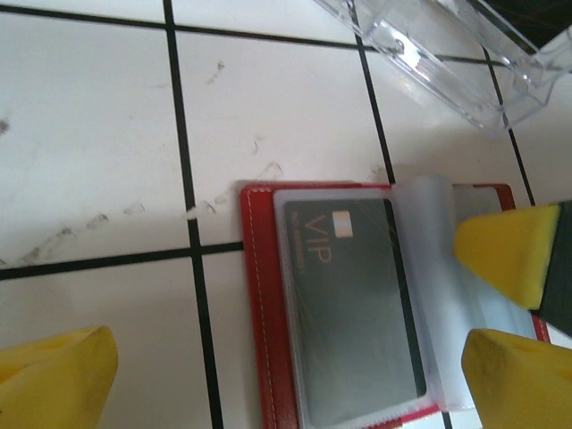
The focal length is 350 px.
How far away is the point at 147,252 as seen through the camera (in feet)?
0.426

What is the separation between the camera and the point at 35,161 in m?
0.124

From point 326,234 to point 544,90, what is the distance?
210 millimetres

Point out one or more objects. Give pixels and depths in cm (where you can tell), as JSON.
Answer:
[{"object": "clear plastic slotted rack", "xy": [447, 63]}, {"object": "dark credit card", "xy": [353, 305], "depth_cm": 14.3}]

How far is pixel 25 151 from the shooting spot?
0.124 m

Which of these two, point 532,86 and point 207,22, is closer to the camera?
point 207,22

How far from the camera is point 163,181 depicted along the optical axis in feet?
0.452

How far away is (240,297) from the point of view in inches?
5.44

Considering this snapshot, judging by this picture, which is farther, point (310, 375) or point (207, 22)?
point (207, 22)

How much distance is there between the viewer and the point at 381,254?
154mm

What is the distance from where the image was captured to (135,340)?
0.400ft

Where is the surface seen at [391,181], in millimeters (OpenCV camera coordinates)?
(54, -17, 177)

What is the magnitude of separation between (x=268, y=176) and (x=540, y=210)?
0.323ft

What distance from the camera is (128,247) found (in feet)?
0.420

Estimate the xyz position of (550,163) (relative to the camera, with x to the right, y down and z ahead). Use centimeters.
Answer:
(17.2, -3.5, 22.6)

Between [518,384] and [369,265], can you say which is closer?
[518,384]

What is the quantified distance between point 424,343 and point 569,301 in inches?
2.46
